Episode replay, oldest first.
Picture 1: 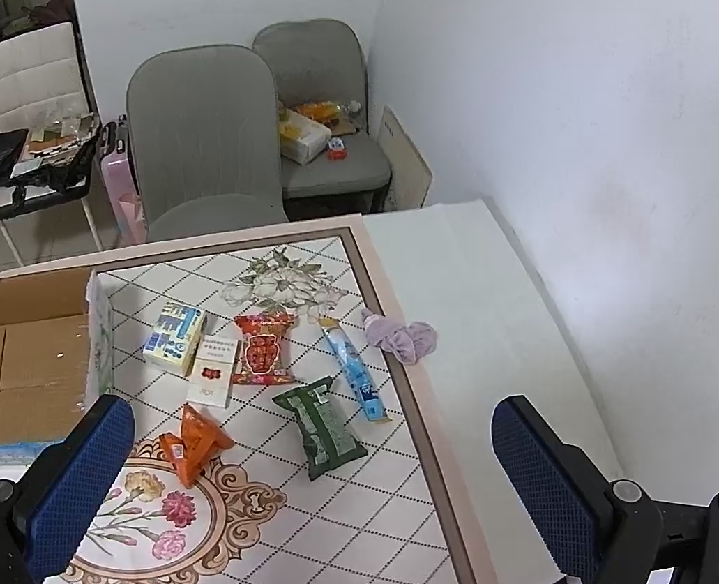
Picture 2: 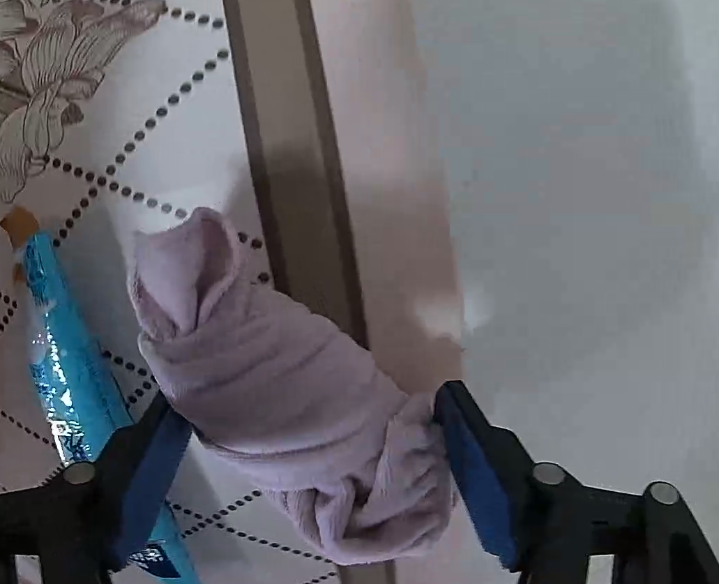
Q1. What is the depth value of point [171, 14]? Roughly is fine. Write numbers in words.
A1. Ten centimetres.

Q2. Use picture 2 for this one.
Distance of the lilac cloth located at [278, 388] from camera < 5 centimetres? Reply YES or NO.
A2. NO.

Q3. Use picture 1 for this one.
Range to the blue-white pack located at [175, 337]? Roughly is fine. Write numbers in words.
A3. Fifty-four centimetres.

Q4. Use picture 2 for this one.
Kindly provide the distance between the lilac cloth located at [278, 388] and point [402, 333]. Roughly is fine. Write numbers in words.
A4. Four centimetres.

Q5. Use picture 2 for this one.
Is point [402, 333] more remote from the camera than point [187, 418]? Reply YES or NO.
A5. YES.

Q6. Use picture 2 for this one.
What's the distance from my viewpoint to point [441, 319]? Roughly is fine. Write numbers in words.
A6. Twelve centimetres.

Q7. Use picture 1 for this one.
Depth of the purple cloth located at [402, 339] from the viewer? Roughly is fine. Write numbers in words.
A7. Sixty centimetres.

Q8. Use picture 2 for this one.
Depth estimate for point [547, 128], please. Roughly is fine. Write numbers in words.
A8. Eleven centimetres.

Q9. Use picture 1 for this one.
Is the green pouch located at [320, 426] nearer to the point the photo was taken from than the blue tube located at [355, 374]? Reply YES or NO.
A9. YES.

